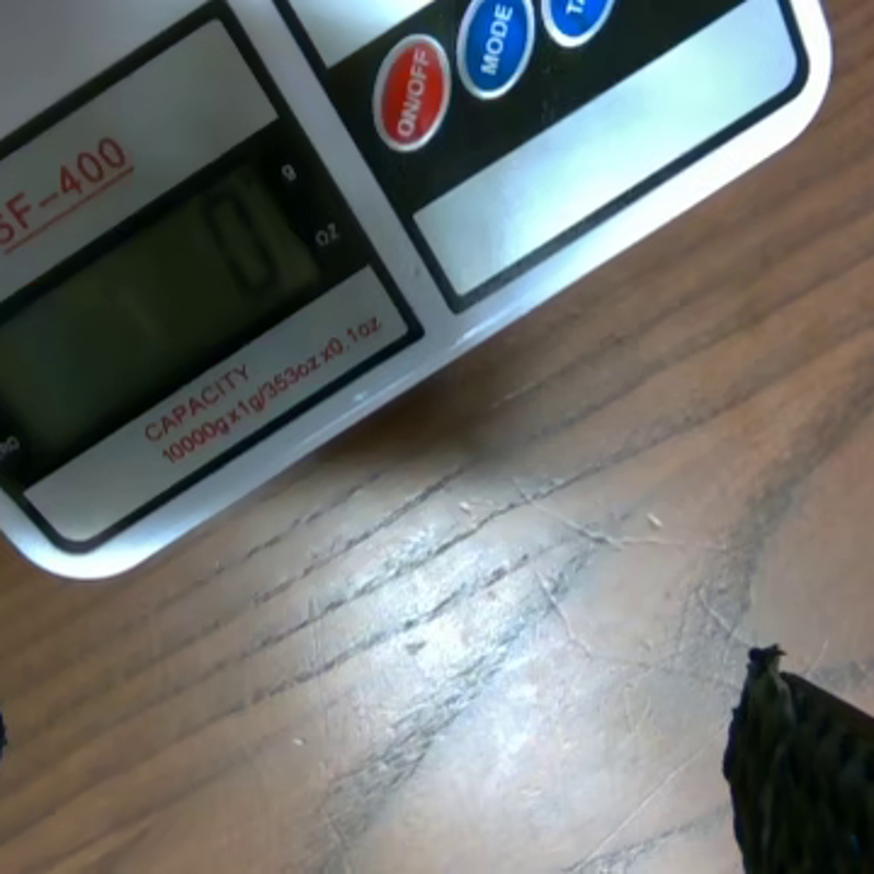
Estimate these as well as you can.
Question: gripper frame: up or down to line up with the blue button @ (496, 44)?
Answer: up

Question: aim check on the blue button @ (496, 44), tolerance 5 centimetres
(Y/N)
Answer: N

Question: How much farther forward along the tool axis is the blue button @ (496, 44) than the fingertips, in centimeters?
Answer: 5.7

